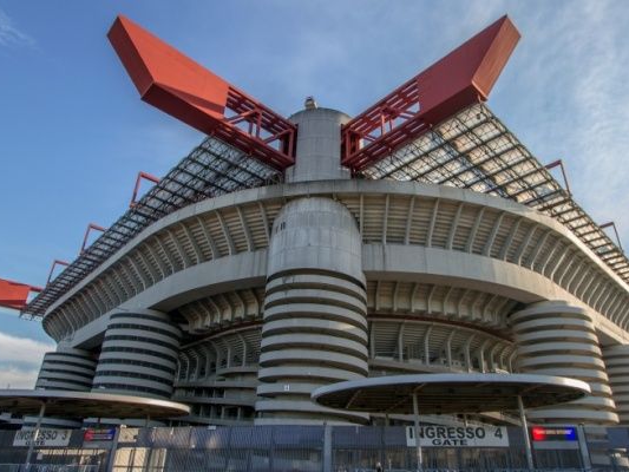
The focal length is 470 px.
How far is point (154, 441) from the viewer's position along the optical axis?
22.4m

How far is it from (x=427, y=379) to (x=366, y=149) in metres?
26.5

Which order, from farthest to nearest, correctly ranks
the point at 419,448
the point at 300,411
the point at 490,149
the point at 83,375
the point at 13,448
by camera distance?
the point at 83,375, the point at 490,149, the point at 300,411, the point at 13,448, the point at 419,448

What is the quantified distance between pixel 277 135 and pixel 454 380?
3223 centimetres

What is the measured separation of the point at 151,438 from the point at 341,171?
27.4 metres

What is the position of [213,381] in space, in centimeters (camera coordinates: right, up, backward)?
(-1022, -1476, -4885)

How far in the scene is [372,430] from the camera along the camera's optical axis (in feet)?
64.6

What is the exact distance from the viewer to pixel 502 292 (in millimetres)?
40007

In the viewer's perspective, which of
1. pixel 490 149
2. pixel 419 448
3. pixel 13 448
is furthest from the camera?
pixel 490 149

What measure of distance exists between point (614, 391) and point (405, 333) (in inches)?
1222

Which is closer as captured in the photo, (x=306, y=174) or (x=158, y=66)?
(x=158, y=66)

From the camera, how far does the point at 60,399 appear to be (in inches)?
1046

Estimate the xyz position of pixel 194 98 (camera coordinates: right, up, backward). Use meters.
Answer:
(-8.66, 9.95, -34.99)

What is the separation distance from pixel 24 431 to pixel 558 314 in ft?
129

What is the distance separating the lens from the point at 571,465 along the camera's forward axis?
65.9 feet

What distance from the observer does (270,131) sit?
45863 mm

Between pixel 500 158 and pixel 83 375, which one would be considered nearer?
pixel 500 158

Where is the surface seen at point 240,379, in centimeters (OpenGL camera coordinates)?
(-720, -1399, -4689)

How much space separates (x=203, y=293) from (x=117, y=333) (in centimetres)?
1062

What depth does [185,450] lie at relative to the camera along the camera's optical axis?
21.8 metres

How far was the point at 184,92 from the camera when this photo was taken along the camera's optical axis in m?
34.4

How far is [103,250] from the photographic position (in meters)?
61.6

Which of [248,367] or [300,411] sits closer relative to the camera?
[300,411]
